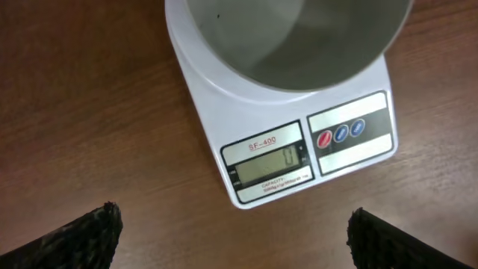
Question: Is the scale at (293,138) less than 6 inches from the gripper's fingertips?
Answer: yes

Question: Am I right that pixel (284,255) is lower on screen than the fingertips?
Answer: yes

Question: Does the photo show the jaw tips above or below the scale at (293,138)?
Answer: below

